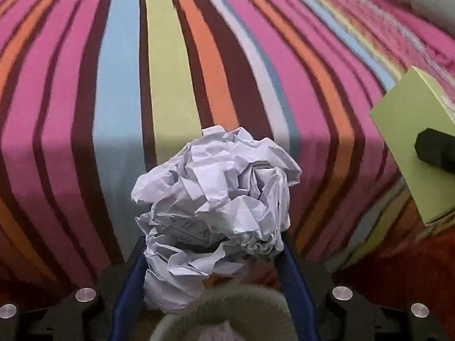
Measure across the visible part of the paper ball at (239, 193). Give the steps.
Physical span ≈ 6.8 cm
Edges: (145, 245), (296, 163)
Span in the image = √((296 - 145)² + (245 - 163)²) = 172 px
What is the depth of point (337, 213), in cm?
25.3
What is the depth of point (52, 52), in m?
0.184
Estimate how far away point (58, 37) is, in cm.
19.6
